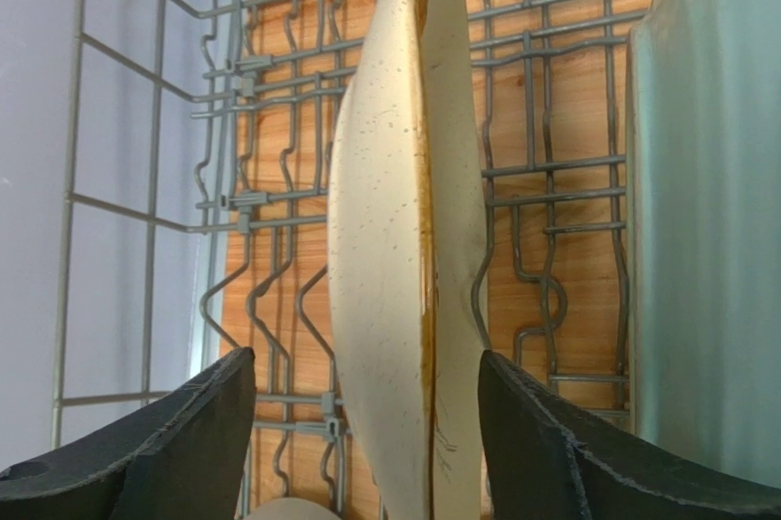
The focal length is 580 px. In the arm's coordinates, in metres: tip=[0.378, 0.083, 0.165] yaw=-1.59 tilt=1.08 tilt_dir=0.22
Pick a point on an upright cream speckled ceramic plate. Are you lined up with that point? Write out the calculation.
Upright cream speckled ceramic plate: pixel (386, 303)
Going straight down, the gripper lands at: (490, 376)
Error right in the picture: about 0.018 m, after correcting for the viewing angle (in raw pixels, the point is left of the landing spot)
Error up in the picture: about 0.012 m
Picture right, in the arm's axes = (cos(yaw), sin(yaw)) = (cos(-1.59), sin(-1.59)) = (-0.019, -1.000)
Picture up, in the arm's axes = (-sin(yaw), cos(yaw)) = (1.000, -0.019)
Move = error right * picture right + error up * picture up = 0.018 * (-0.019, -1.000) + 0.012 * (1.000, -0.019) = (0.012, -0.018) m
Target = tip + move = (0.378, 0.083) + (0.012, -0.018) = (0.390, 0.065) m
Distance to move = sqrt(0.012^2 + (-0.018)^2) = 0.022 m
Lined up (within 0.02 m)? 0.022 >= 0.02, so no
